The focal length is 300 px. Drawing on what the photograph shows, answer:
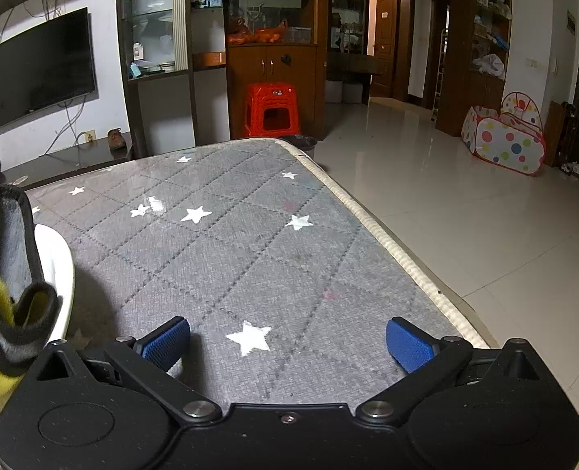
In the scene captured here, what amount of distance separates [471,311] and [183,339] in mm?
163

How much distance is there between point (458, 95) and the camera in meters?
2.628

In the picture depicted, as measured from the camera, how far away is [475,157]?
7.512ft

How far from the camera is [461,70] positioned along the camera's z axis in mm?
2486

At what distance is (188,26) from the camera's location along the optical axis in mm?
1220

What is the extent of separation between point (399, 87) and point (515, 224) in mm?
3536

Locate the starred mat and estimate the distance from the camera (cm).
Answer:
(248,240), 20.9 cm

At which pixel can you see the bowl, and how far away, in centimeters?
(59, 269), 12.5 centimeters

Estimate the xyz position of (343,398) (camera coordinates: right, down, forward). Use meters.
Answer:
(0.024, 0.072, 0.118)

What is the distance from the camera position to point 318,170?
30.7 cm

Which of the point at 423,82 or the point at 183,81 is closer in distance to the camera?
the point at 183,81

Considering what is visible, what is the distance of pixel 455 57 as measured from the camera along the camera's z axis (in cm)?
248.1

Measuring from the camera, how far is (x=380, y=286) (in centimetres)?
17.5

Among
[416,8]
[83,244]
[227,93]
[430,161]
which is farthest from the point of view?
[416,8]

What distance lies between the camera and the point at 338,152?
212.3 cm

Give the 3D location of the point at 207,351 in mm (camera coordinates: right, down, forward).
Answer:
(-40, 57, 137)

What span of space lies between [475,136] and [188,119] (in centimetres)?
229.4

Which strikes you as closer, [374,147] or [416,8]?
[374,147]

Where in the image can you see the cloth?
(9, 257)

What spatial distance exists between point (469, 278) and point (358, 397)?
121.7cm
